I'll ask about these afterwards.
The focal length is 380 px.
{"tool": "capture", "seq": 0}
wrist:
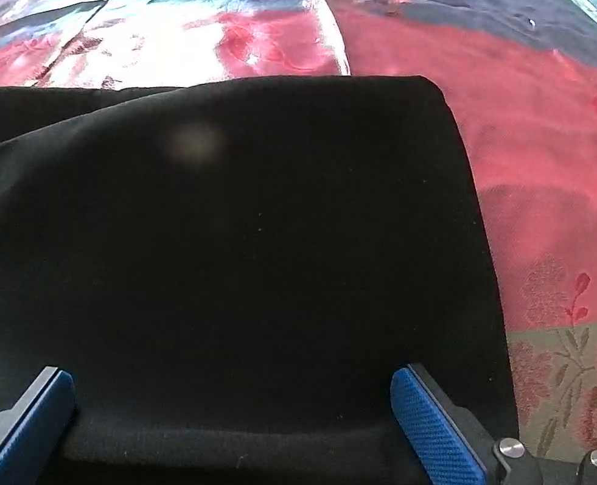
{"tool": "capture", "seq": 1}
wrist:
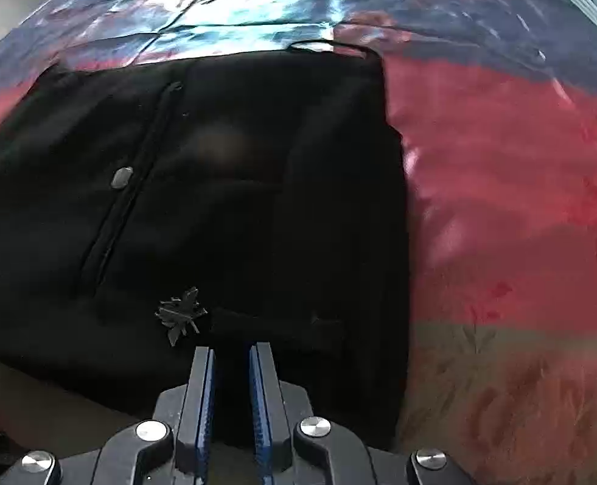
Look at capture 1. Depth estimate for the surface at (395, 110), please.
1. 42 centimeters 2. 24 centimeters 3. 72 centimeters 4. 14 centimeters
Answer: 2. 24 centimeters
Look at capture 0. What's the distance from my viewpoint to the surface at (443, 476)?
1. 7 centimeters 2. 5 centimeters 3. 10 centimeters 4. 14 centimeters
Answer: 1. 7 centimeters
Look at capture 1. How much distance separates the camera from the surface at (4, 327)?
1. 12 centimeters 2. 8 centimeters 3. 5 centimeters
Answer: 1. 12 centimeters
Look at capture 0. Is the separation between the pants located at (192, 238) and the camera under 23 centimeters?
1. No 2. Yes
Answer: 2. Yes
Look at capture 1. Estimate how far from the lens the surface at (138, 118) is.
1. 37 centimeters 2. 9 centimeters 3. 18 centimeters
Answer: 3. 18 centimeters
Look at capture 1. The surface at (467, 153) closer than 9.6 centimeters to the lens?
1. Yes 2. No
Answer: 2. No
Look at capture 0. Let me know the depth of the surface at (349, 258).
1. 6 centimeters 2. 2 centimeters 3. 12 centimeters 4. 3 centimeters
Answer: 3. 12 centimeters
